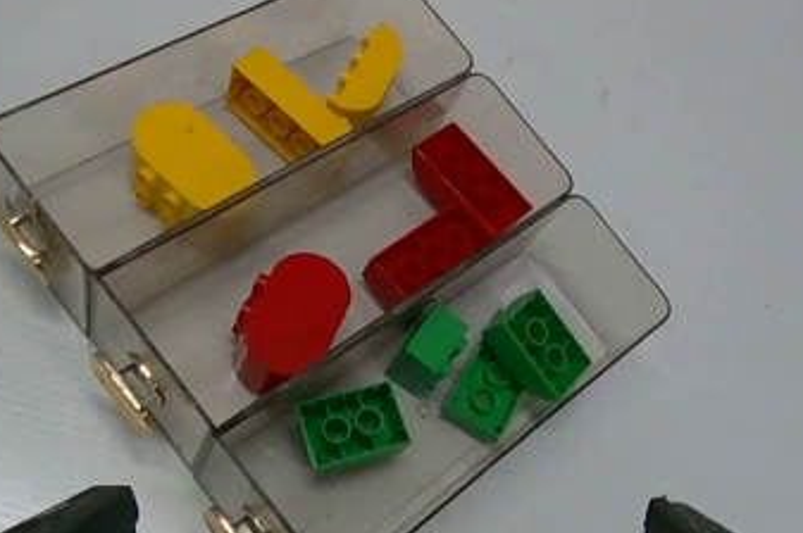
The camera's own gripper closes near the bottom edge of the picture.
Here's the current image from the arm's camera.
The separation between the fingertips and the small brass knobs at [132, 389] measures 10.2 inches.
